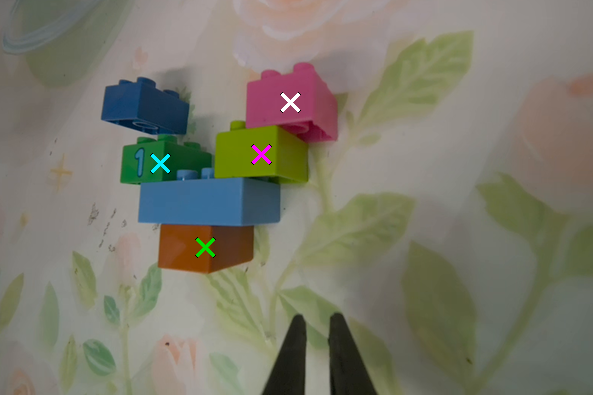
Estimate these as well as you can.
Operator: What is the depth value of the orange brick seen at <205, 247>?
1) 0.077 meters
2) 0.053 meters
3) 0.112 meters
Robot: 3
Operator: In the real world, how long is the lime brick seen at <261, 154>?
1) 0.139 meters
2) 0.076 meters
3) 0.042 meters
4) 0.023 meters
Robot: 3
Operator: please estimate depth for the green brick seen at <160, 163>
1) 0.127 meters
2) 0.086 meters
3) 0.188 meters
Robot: 1
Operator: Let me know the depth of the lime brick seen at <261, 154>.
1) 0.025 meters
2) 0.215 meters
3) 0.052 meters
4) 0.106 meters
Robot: 4
